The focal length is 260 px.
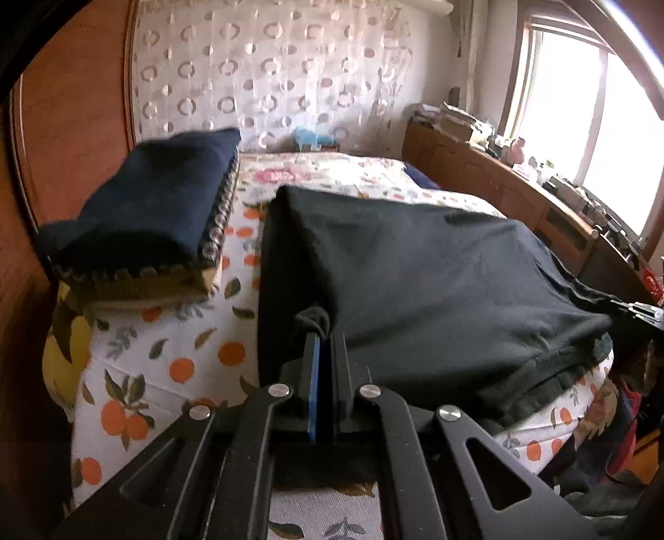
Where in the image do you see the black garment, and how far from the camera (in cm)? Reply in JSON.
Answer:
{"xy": [436, 283], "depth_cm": 23.8}

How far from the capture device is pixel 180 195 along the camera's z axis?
0.17m

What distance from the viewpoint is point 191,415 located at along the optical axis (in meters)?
0.06

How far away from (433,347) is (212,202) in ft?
0.71

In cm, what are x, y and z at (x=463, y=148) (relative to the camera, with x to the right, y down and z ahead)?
(101.5, -96.4, 151.5)

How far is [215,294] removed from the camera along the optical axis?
0.693ft

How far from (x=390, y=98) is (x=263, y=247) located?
7.451 feet

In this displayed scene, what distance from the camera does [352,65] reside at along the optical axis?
153.0 cm

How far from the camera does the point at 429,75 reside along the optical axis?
167.3cm

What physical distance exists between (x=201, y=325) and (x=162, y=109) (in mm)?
2116

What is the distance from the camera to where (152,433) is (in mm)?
114

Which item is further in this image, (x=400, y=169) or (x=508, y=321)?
(x=400, y=169)

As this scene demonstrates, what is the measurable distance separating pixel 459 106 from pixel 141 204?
8.166 ft

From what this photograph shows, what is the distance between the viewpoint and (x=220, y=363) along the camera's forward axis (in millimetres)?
164

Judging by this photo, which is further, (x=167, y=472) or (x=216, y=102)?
(x=216, y=102)

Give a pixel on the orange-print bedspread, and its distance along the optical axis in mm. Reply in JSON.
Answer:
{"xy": [166, 353], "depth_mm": 160}

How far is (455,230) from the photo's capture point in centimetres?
32.8

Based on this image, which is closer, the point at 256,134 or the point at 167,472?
the point at 167,472

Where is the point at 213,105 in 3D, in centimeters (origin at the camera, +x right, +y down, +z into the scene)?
(-85.7, -133.3, 149.7)
